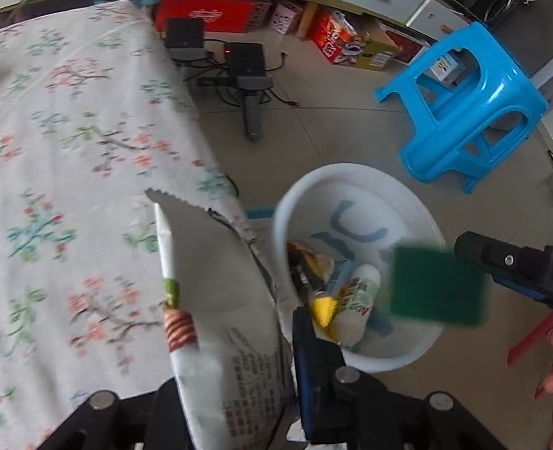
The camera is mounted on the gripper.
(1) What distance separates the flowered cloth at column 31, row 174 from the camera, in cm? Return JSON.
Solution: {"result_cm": 15.8}
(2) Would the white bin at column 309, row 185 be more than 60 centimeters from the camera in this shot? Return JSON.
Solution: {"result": false}
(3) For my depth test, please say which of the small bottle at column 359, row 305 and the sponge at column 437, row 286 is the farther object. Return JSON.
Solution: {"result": "small bottle"}
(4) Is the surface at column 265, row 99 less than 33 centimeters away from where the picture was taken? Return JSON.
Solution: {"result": false}
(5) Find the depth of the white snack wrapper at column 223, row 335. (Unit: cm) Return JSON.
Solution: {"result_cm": 7.0}
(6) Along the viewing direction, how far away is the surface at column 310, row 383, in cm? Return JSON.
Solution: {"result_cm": 7.4}
